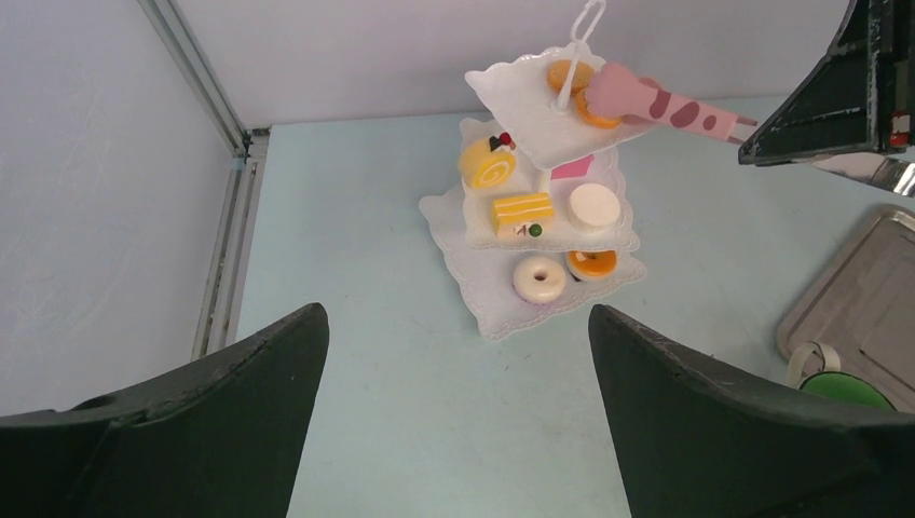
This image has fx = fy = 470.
Q1. distance left right from fingers to the yellow wedge? [mm]
A1. right: 72

Q2. I'm aiming for the yellow roll: left or right from here?
A2. right

Q3. I need to know whether the white round is less than 900 millimetres from the hand's fingertips. Reply YES or NO.
A3. YES

